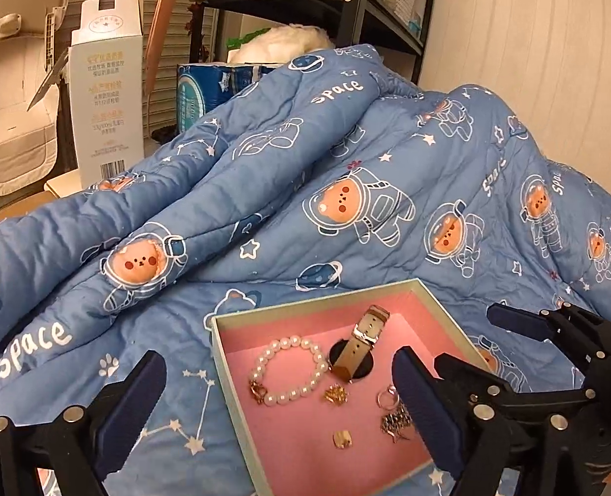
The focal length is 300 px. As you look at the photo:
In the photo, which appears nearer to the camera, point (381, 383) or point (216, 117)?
point (381, 383)

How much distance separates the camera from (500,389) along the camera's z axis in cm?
11.7

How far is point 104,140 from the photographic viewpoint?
1.218ft

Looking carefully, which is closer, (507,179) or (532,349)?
(532,349)

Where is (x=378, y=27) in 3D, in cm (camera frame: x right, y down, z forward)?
(23.0, -65.2, 69.8)

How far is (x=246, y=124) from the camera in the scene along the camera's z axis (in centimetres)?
35.5

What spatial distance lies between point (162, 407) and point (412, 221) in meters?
0.295

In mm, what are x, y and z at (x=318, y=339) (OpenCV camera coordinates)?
(13, 81, 260)

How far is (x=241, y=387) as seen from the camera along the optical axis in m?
0.207

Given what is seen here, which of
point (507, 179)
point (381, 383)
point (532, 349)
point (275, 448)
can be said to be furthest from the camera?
point (507, 179)

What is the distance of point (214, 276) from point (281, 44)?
56.1cm

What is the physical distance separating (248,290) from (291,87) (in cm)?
27.3

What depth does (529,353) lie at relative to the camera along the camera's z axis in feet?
0.944

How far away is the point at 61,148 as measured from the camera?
0.772 metres

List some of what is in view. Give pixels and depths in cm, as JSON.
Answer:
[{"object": "pink box", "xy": [266, 491], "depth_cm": 11.5}]

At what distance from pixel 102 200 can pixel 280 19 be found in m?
1.003

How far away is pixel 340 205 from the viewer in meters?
0.295

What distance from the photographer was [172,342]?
21.6 cm
